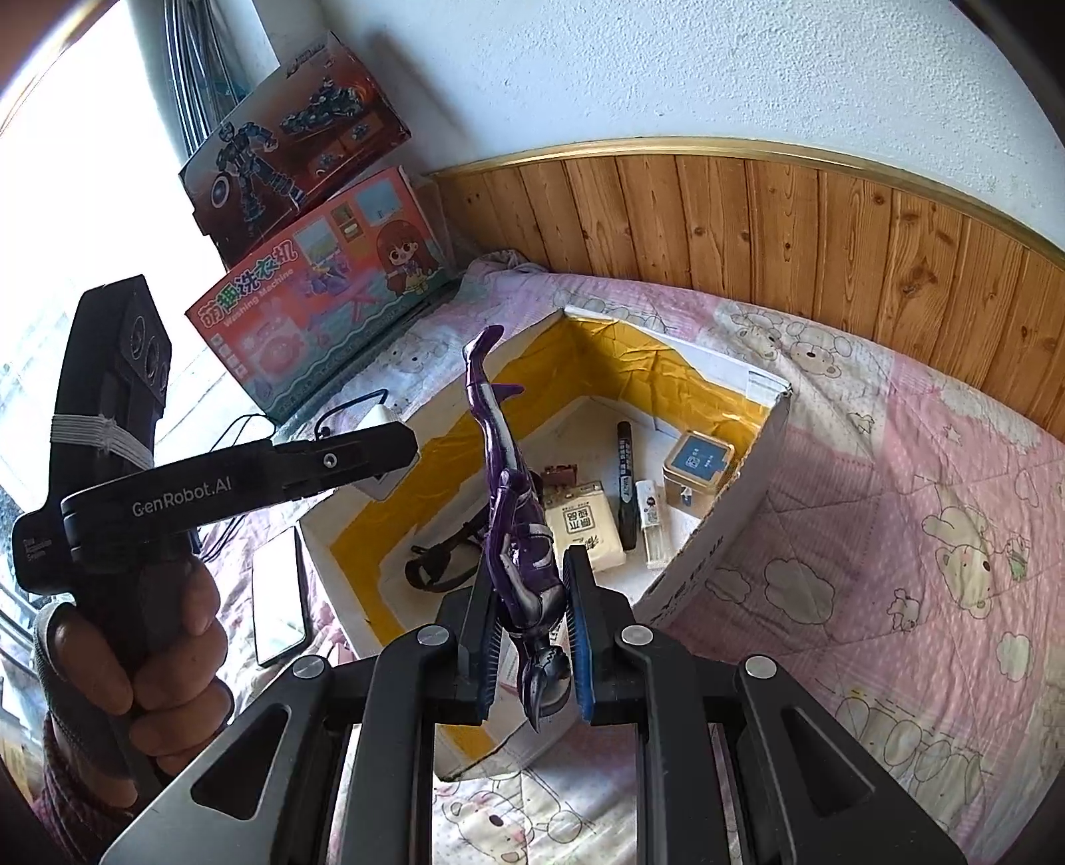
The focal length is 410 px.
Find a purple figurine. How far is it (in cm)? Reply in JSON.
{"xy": [519, 551], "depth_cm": 10.4}
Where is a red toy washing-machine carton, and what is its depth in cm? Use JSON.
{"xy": [331, 281], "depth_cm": 63.6}
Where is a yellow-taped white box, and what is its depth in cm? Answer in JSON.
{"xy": [590, 373], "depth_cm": 40.9}
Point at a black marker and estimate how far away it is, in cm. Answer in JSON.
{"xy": [626, 500], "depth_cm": 33.5}
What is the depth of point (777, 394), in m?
0.240
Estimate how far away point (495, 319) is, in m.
0.626
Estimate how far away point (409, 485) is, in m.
0.339
